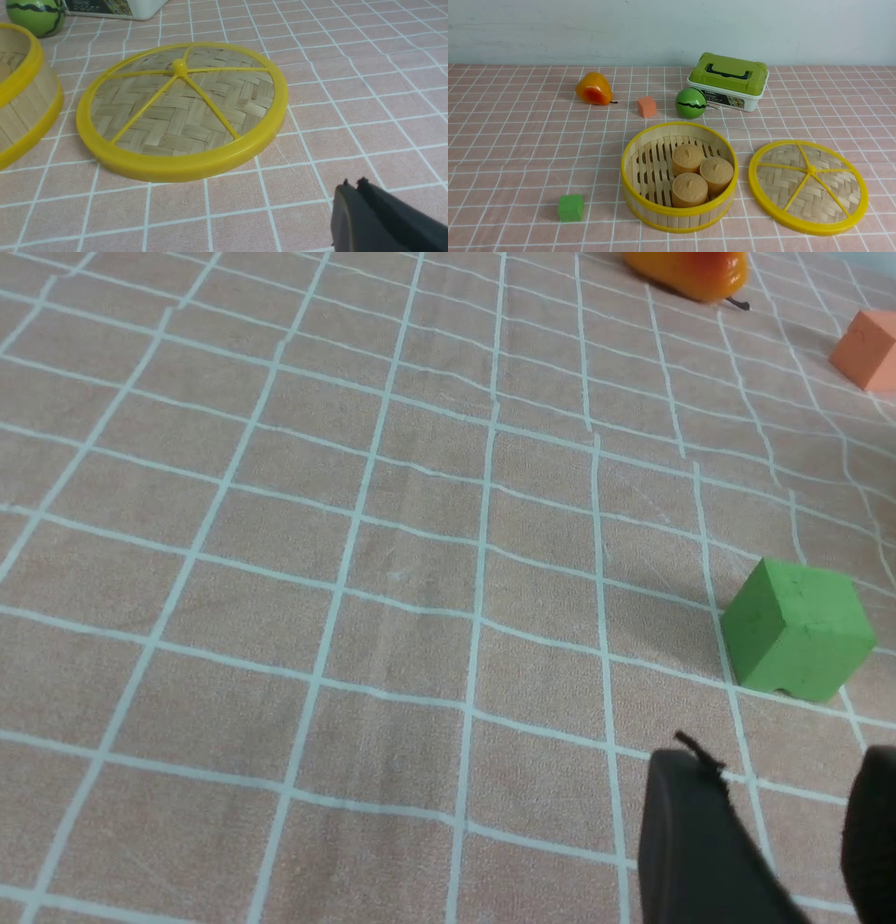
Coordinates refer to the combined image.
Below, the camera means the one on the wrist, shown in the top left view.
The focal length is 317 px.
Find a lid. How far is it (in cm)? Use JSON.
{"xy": [181, 112], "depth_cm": 31.4}
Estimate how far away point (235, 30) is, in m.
0.496
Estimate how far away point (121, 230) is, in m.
0.254
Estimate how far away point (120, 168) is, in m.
0.284
